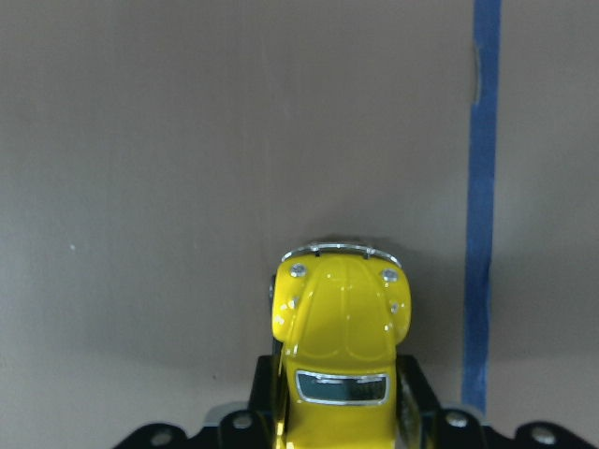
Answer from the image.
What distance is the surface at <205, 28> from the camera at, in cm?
15.0 centimeters.
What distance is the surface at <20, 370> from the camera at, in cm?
16.1 centimeters.
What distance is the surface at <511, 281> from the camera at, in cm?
16.7 centimeters.
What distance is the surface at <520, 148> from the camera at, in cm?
16.1 centimeters.
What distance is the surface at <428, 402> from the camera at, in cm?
12.3 centimeters.
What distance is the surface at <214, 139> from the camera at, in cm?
15.5 centimeters.
